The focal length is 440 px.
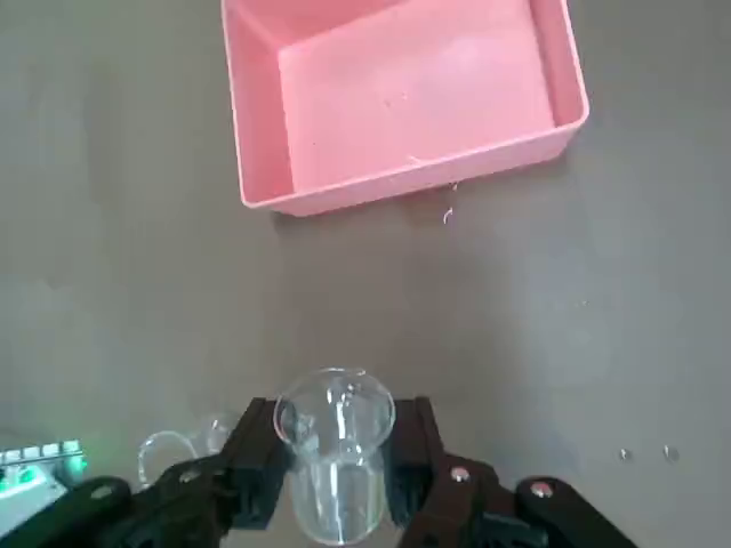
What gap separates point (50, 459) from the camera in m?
0.636

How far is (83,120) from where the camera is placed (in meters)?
0.662

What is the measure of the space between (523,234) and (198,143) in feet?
1.424

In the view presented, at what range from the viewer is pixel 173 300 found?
58.5 cm

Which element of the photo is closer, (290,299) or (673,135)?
(673,135)

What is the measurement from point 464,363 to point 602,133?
10.55 inches

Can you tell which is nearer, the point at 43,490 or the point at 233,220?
the point at 233,220

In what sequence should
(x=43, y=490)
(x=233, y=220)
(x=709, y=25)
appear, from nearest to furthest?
(x=709, y=25), (x=233, y=220), (x=43, y=490)

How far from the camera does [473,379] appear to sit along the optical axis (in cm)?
45.5

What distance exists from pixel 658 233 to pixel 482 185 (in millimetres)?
171

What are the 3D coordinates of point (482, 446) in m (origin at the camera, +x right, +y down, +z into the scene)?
(0.115, 0.171, 0.447)

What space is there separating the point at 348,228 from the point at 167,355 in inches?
11.77

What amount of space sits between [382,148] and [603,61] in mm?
239

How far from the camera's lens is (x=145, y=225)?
0.609m

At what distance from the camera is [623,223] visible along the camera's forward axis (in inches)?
16.58

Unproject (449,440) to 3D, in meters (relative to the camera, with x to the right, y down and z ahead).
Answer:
(0.084, 0.168, 0.458)

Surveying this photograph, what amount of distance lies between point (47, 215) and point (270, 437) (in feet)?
2.422

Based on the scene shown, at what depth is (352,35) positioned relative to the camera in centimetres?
52.4

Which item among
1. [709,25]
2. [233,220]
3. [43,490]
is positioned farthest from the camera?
[43,490]

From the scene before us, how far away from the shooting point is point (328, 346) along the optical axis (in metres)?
0.509

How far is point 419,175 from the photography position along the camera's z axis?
1.349ft

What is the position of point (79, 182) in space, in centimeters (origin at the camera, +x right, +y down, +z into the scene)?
(-43.4, -14.5, 65.6)

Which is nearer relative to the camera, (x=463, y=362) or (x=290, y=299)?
(x=463, y=362)
